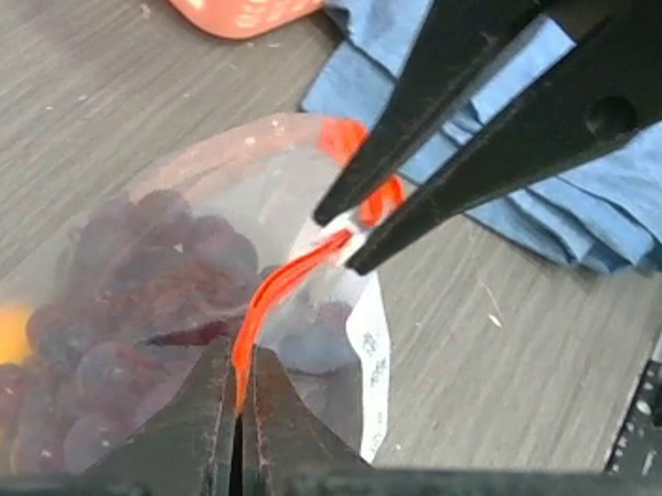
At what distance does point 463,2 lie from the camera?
0.467 ft

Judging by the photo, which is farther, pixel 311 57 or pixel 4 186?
pixel 311 57

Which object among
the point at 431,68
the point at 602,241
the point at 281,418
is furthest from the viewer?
the point at 602,241

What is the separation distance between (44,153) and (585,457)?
354mm

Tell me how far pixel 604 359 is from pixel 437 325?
0.118 m

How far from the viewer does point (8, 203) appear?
37.5cm

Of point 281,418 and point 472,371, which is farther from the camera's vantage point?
point 472,371

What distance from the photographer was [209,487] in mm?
77

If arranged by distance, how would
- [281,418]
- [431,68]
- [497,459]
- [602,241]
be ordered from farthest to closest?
[602,241] > [497,459] > [431,68] > [281,418]

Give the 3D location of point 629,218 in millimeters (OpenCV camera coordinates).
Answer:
(194, -19, 508)

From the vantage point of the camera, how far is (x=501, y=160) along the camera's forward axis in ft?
0.505

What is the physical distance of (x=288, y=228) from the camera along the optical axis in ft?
0.741

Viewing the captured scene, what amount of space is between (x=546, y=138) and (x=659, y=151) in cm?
45.9

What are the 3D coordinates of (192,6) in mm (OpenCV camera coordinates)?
(-88, -153, 464)

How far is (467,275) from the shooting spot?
472mm

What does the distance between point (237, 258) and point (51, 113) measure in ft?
0.823

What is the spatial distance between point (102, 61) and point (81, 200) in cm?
10.4

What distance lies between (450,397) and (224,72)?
247mm

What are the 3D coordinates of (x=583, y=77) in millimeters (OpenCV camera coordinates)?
(44, -30, 135)

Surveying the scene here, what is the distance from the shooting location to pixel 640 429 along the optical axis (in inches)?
18.29

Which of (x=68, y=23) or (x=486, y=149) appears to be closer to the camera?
(x=486, y=149)

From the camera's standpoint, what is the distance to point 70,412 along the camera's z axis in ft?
0.586

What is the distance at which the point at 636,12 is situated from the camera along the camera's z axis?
0.399ft
